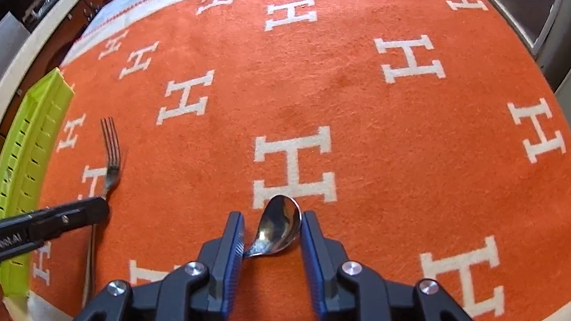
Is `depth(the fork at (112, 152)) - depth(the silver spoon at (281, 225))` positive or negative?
positive
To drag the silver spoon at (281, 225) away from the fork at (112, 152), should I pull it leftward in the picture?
no
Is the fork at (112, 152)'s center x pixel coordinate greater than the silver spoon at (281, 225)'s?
no
